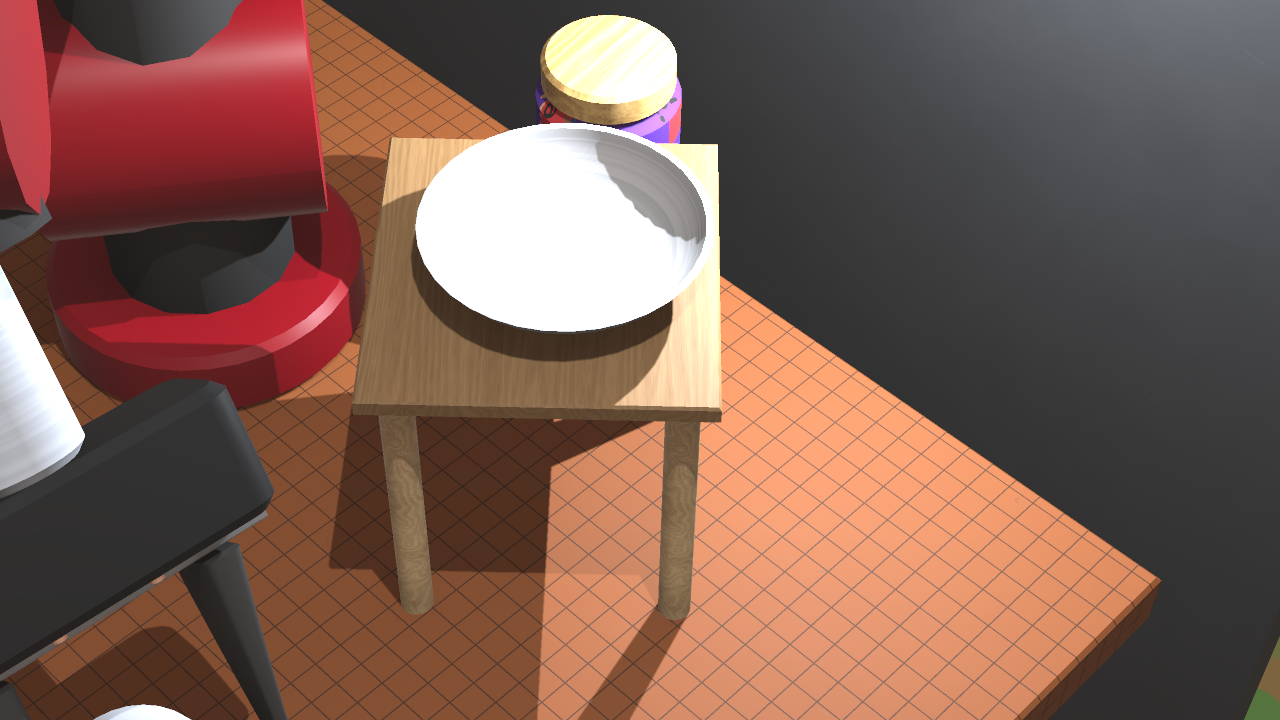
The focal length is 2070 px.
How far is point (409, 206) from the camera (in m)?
0.791
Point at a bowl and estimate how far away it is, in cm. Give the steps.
Location: (565, 227)
Edges: (416, 228), (713, 228)
Apparent size = 713 - 416 = 297 px
Physical size: about 10.8 cm
Distance = focal length * physical size / apparent size = 2070 * 10.8 / 297 = 75.3 cm
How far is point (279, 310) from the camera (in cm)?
89.5
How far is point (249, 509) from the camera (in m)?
0.632
